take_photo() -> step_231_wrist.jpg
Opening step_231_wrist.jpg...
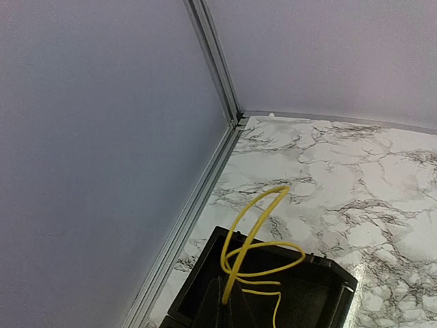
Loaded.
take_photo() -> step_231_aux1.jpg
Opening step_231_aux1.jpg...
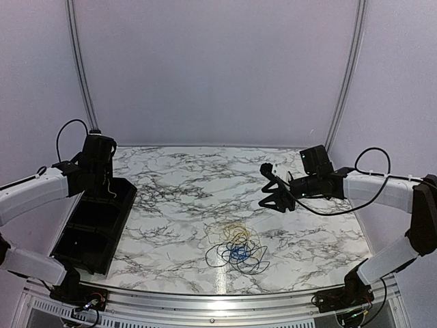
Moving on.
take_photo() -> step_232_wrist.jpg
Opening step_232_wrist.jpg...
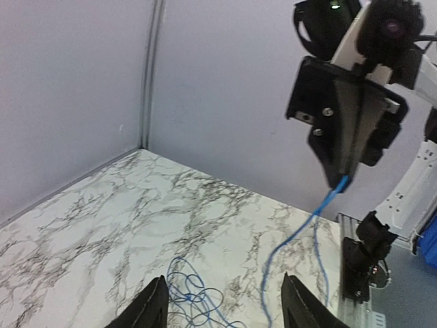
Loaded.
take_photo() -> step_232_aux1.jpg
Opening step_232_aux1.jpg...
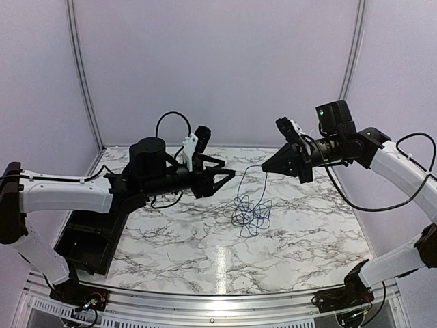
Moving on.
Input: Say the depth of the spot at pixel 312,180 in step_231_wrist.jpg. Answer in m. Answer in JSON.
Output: {"answer_m": 0.365}
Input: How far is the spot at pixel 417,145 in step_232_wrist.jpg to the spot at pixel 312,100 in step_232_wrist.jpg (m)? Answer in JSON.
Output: {"answer_m": 0.568}
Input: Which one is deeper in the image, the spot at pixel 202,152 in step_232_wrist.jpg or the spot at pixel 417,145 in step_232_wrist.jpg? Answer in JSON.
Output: {"answer": "spot at pixel 202,152 in step_232_wrist.jpg"}
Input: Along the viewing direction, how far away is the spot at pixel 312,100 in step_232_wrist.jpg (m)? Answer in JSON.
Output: {"answer_m": 0.178}
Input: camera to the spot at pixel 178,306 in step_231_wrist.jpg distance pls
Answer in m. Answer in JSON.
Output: {"answer_m": 0.216}
